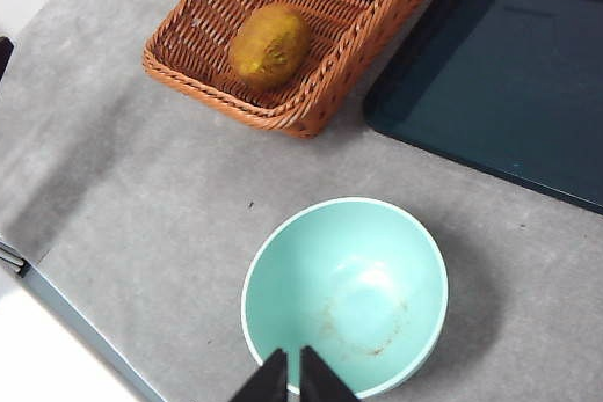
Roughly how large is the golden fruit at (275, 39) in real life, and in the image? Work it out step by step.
Real span: about 7.3 cm
Edge pixels: (244, 83), (297, 9)
Span in the image = sqrt((297 - 244)^2 + (83 - 9)^2) = 91 px
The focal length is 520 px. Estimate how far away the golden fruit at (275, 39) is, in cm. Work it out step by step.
Depth = focal length * real span / span in the image = 520 * 7.3 / 91 = 41.7 cm
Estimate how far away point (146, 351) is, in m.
0.392
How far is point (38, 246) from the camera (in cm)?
48.9
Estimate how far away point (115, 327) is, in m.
0.413
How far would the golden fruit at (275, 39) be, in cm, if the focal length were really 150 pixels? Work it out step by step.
Depth = focal length * real span / span in the image = 150 * 7.3 / 91 = 12.0 cm
